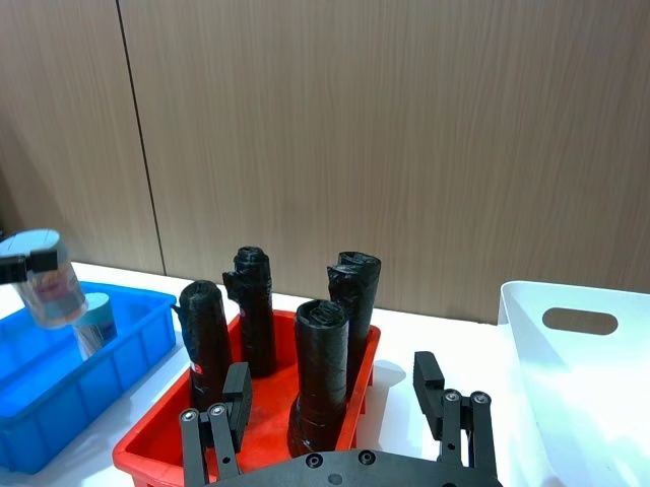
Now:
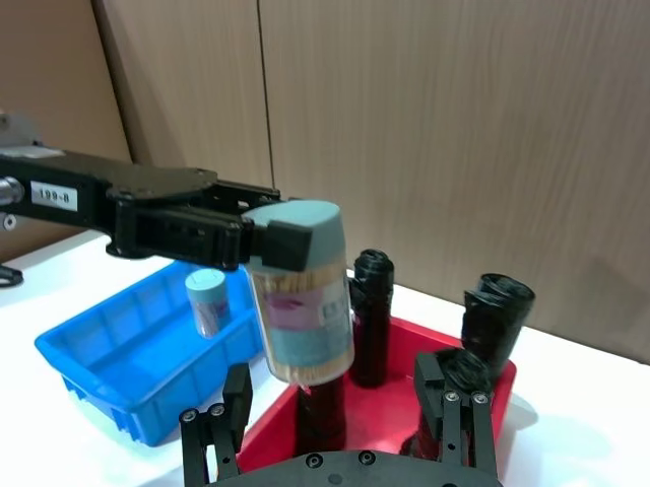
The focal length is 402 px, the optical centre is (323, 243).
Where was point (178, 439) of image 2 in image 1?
[65, 460]
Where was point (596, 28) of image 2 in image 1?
[400, 66]
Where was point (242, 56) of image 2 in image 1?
[114, 94]
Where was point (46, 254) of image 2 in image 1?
out of view
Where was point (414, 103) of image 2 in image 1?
[277, 129]
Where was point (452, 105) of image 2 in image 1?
[307, 128]
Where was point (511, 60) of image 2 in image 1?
[347, 90]
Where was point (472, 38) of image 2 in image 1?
[316, 74]
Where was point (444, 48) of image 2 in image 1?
[295, 82]
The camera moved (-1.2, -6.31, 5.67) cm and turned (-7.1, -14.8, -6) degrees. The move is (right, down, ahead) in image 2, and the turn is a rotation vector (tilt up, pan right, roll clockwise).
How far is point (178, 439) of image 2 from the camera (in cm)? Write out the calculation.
In image 1: (65, 460)
Lens distortion: small
With the camera's turn undone = (65, 460) rotated by (7.1, 14.8, 6) degrees = (187, 360)
Parallax in y = 360 - 439 = -79 px
Pixels from centre = 360 - 243 = 117 px
Depth = (focal length * move down - pixels from centre * move ahead) / parallax = (402 * (-6.31) - 117 * 5.67) / (-79) = (-2536.62 - 663.39) / (-79) = -3200.01 / (-79) = 40.5 cm
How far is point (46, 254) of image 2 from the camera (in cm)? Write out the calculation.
In image 1: out of view, so can't triangulate
Depth by eye ~ 75.6 cm
